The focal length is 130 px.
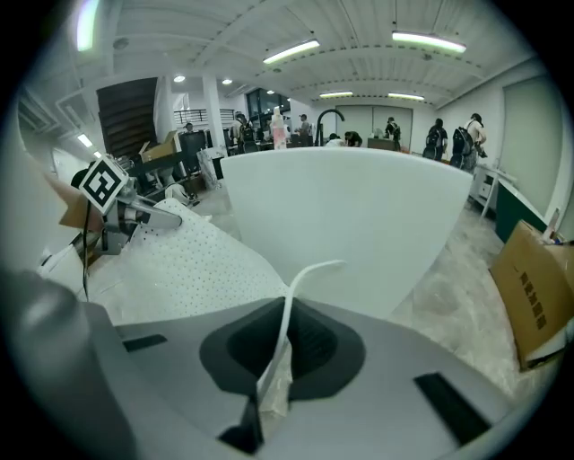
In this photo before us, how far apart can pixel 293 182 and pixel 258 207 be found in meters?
0.183

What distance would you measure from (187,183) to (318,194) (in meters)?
2.745

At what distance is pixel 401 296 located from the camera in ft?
0.933

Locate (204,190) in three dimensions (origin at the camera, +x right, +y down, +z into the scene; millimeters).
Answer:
(-1862, -887, 2592)

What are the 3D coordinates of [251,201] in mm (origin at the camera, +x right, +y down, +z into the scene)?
(-135, -103, 465)

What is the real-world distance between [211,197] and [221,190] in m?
0.324

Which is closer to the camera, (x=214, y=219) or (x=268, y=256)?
(x=268, y=256)

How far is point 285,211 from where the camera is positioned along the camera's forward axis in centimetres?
38.7

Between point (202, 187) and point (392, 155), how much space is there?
334.4 cm

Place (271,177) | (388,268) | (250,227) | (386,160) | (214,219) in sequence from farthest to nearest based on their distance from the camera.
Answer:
(214,219)
(250,227)
(271,177)
(388,268)
(386,160)

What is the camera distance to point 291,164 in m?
0.299

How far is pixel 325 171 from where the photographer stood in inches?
10.26

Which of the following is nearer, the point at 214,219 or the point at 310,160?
the point at 310,160

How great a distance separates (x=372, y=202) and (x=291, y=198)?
195mm

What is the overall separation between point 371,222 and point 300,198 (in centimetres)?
17.4

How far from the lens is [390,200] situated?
0.211 metres

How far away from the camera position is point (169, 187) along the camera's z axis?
1.579 m

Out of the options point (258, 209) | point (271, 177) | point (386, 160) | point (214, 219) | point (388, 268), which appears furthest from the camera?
point (214, 219)

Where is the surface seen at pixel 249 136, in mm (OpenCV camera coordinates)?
(-801, -1914, 2346)

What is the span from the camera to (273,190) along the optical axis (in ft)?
1.222

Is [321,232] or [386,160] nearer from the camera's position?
[386,160]

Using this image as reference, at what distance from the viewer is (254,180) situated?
1.317 feet

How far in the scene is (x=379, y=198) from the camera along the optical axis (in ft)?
0.728
